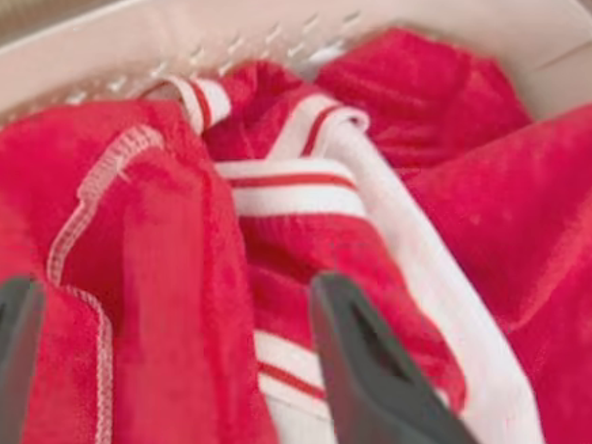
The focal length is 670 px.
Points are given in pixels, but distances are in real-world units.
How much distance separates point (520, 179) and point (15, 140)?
0.131m

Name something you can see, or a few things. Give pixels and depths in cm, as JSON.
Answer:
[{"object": "basket", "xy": [106, 31], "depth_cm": 16.3}]

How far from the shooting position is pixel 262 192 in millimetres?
201

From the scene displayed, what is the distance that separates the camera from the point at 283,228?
197 millimetres

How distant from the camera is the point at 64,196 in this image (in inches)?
6.09

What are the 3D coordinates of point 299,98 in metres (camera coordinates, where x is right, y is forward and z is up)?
(0.000, 0.225, 0.041)

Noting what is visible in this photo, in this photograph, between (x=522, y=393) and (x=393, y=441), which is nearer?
(x=393, y=441)

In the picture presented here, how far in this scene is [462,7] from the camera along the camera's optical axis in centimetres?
21.3

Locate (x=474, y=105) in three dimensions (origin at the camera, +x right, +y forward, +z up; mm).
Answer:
(55, 224, 37)

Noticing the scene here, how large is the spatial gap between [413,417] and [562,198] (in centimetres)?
11.8

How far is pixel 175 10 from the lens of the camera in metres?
0.170

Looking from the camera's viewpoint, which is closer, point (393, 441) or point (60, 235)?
point (393, 441)

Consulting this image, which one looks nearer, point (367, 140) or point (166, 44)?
point (166, 44)

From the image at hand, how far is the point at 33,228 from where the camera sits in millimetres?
151

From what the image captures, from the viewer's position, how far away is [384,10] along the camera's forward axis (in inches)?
8.59

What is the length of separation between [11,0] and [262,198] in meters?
0.091

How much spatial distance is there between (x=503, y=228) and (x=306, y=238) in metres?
0.052

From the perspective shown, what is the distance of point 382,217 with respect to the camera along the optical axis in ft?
0.667
